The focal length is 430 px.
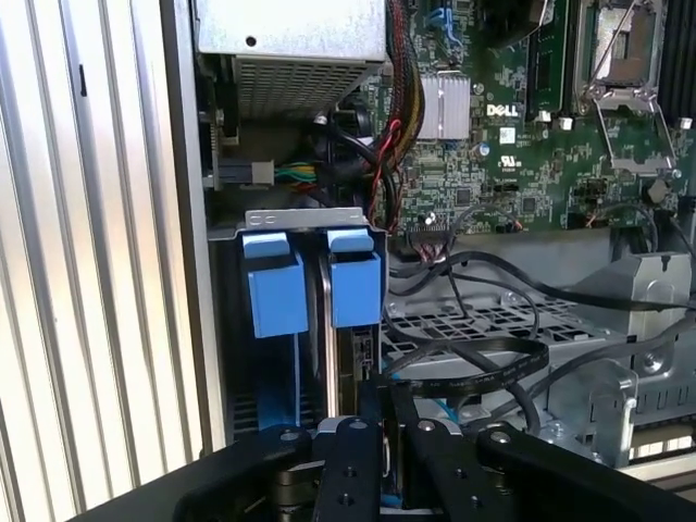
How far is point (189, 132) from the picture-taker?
0.134m

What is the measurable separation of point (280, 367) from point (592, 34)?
1.106 feet

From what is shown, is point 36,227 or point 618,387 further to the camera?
point 36,227

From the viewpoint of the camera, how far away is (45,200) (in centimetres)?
27.3

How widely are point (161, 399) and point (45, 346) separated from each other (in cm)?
8.4

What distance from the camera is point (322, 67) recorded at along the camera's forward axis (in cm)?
15.2

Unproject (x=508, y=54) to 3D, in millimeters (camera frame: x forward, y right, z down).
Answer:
(310, 117, -154)

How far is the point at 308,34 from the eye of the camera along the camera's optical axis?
0.459 feet

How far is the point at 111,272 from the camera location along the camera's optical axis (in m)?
0.290

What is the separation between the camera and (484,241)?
0.344 meters

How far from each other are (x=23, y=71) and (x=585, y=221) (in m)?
0.402

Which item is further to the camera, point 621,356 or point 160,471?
point 160,471

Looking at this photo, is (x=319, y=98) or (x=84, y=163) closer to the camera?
(x=319, y=98)

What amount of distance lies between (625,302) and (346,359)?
0.210 meters

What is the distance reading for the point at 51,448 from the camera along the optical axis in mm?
295

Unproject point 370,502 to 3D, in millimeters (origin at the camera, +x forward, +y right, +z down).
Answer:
(77, 4, 43)

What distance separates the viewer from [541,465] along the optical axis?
90 millimetres

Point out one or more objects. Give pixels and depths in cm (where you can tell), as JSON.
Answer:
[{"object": "disk", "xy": [356, 291], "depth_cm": 16.9}, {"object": "drive cage", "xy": [543, 327]}]
